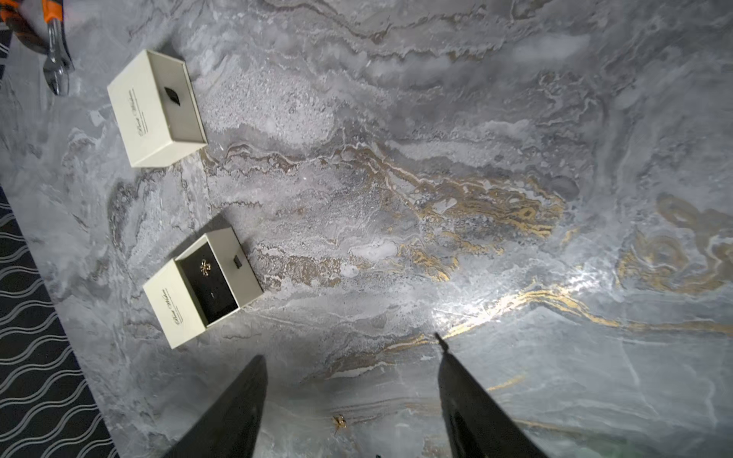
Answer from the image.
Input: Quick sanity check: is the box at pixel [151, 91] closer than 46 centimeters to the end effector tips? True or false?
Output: True
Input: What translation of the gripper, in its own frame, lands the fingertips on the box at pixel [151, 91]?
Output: Left 18.7 centimeters / up 8.5 centimeters / forward 19.4 centimeters
